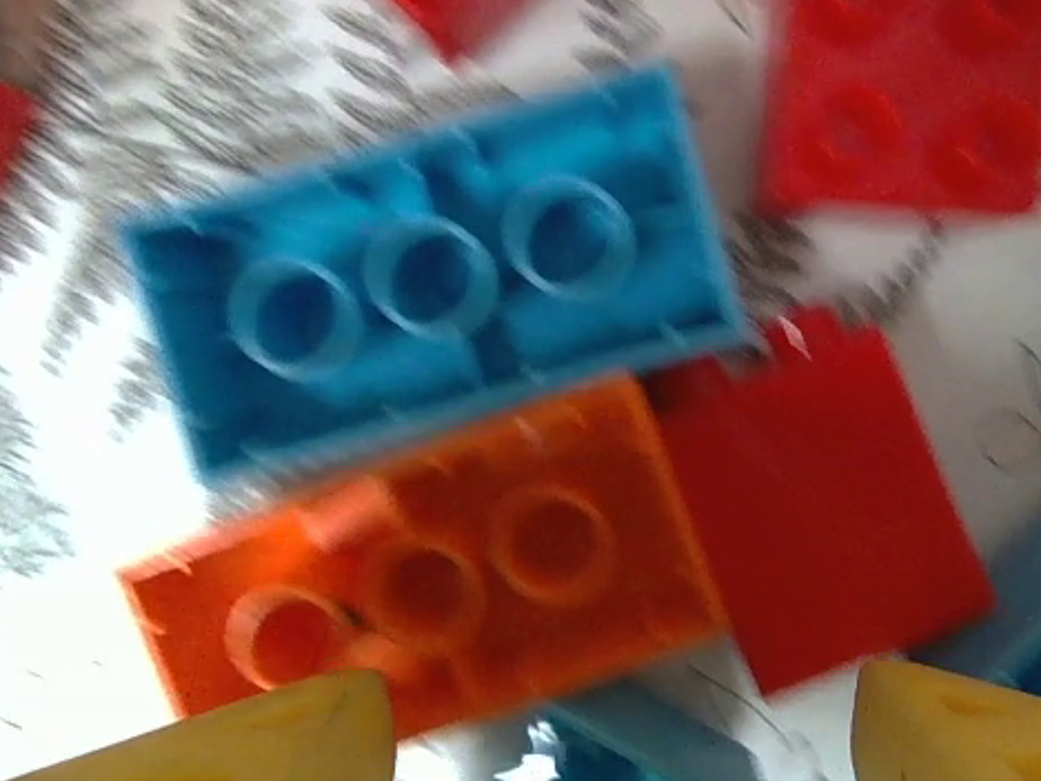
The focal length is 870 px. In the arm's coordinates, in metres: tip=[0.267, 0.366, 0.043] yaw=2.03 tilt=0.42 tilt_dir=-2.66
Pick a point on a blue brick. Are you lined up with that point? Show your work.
Blue brick: pixel (431, 267)
Going straight down, the gripper lands at: (625, 690)
Error right in the image ≈ -0.022 m
Error up in the image ≈ 0.048 m
Image right, in the arm's axes = (cos(yaw), sin(yaw)) = (cos(2.03), sin(2.03)) = (-0.443, 0.896)
Image up, in the arm's axes = (-sin(yaw), cos(yaw)) = (-0.896, -0.443)
Move = error right × image right + error up × image up = -0.022 × (-0.443, 0.896) + 0.048 × (-0.896, -0.443) = (-0.033, -0.041) m
Target = tip + move = (0.267, 0.366) + (-0.033, -0.041) = (0.234, 0.325) m
Distance to move = √((-0.033)² + (-0.041)²) = 0.053 m
Lined up (within 0.02 m)? 0.053 ≥ 0.02, so no
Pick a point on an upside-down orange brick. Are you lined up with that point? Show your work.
Upside-down orange brick: pixel (431, 573)
Going straight down, the gripper lands at: (625, 690)
Error right in the image ≈ -0.023 m
Error up in the image ≈ 0.012 m
Image right, in the arm's axes = (cos(yaw), sin(yaw)) = (cos(2.03), sin(2.03)) = (-0.443, 0.896)
Image up, in the arm's axes = (-sin(yaw), cos(yaw)) = (-0.896, -0.443)
Move = error right × image right + error up × image up = -0.023 × (-0.443, 0.896) + 0.012 × (-0.896, -0.443) = (-0.001, -0.026) m
Target = tip + move = (0.267, 0.366) + (-0.001, -0.026) = (0.266, 0.340) m
Distance to move = √((-0.001)² + (-0.026)²) = 0.026 m
Lined up (within 0.02 m)? 0.026 ≥ 0.02, so no
